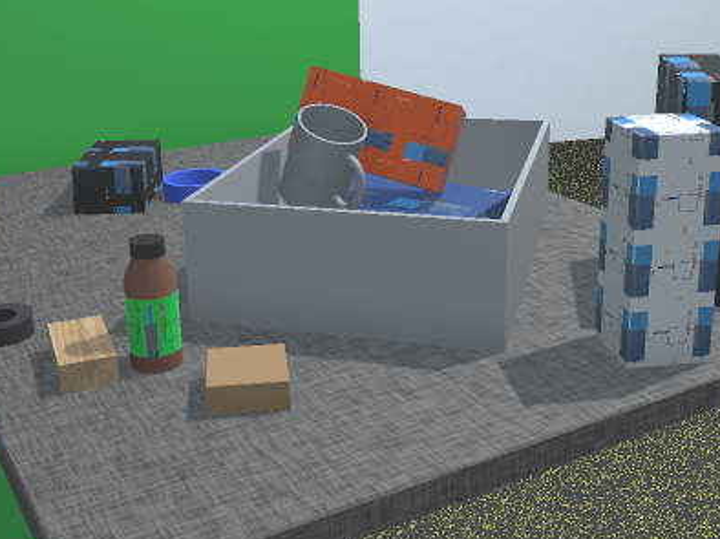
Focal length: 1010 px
lens-to-box at column 117, row 178 distance: 1.3 m
farther from viewpoint the block at column 83, row 353 vs the spot at column 492, row 132: The spot at column 492, row 132
the spot at column 30, row 159 z-depth: 1.5 m
closest between the spot at column 613, row 510 and the spot at column 534, row 324: The spot at column 534, row 324
range the box at column 117, row 178 to the block at column 83, row 353: 0.5 m
farther one between the spot at column 514, row 152 and the spot at column 278, row 408: The spot at column 514, row 152
the spot at column 211, row 390 depth (from camera): 0.8 m
dist the spot at column 613, row 510 to the spot at column 514, row 152: 0.9 m
